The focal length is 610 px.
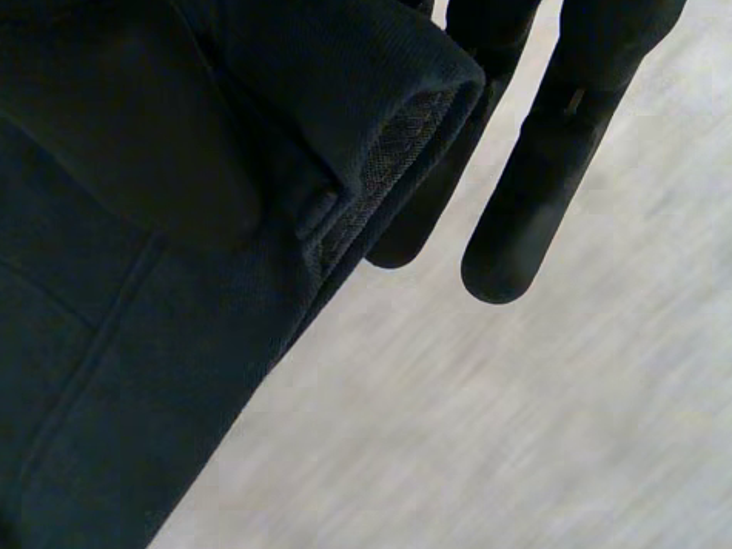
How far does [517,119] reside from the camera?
0.581m

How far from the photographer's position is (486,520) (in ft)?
1.699

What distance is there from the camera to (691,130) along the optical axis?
58.4cm

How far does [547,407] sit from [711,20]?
0.399 m

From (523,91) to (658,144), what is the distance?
132mm

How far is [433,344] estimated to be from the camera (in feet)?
1.781

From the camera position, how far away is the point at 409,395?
0.535 metres

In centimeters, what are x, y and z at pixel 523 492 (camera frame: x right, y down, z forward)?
(13.2, 18.5, 52.3)

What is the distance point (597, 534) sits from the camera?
0.519m

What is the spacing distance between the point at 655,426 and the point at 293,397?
1.019 feet

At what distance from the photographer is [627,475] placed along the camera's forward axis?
528 millimetres

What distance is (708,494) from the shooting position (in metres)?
0.527

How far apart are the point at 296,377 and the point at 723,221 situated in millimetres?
406

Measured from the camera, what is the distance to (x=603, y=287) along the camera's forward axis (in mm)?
556

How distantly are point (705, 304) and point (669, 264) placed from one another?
0.045m

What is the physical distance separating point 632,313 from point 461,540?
0.246m

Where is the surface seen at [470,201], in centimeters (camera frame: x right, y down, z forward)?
(9.4, -6.7, 56.7)

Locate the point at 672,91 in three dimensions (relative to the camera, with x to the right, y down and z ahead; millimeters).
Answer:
(284, -170, 591)
